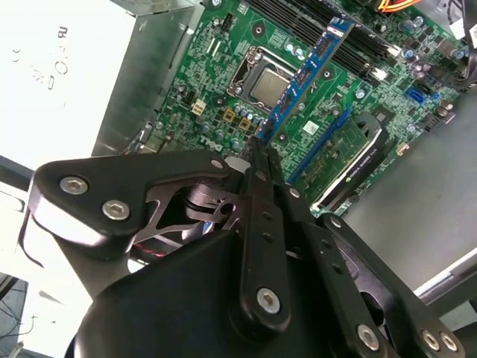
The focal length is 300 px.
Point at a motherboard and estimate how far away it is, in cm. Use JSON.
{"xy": [249, 46], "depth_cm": 26.9}
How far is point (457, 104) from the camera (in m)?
0.273
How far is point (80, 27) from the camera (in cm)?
13.8
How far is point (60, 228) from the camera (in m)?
0.071
